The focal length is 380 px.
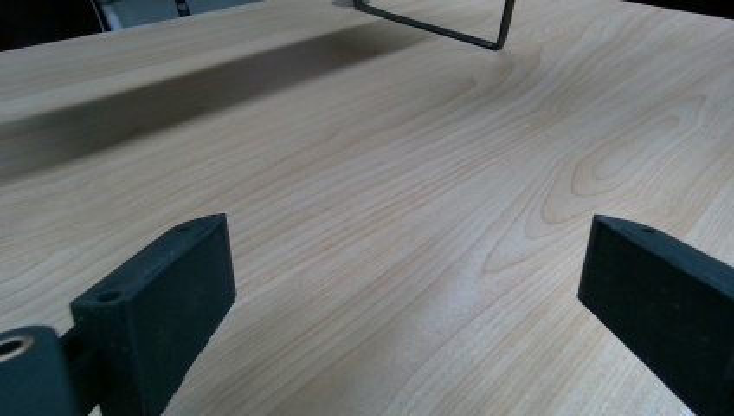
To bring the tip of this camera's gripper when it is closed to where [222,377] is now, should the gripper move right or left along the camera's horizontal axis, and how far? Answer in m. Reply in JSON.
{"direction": "left", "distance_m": 0.059}

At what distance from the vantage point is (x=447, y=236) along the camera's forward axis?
174mm

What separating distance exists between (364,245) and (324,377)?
6.0cm

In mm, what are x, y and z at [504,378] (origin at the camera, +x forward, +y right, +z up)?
(128, 47, -58)

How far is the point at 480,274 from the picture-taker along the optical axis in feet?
0.523

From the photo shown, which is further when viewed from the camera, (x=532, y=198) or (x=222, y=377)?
(x=532, y=198)

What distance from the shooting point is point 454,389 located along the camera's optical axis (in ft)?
0.412

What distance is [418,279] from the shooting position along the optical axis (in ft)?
0.517

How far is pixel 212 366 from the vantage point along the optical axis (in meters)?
0.131

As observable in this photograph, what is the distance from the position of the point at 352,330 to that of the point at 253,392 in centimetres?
4.0

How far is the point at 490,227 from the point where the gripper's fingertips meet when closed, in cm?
8.1

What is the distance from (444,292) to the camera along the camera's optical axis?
0.153 metres

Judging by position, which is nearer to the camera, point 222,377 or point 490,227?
point 222,377

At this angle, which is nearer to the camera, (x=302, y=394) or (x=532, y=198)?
(x=302, y=394)

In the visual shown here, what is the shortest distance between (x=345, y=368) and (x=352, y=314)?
0.83 inches

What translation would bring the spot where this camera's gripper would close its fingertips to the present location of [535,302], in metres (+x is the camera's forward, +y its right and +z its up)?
(0.036, 0.058, -0.030)

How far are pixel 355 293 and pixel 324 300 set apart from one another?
13 mm

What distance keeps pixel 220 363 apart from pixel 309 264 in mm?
51

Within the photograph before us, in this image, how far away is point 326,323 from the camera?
14.4 centimetres

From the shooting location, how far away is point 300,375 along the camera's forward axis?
129 mm

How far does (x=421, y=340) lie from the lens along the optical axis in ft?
0.454

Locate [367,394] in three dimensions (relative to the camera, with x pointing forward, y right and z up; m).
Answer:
(0.125, 0.000, -0.062)

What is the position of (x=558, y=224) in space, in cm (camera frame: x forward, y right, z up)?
(17.9, 9.1, -0.8)
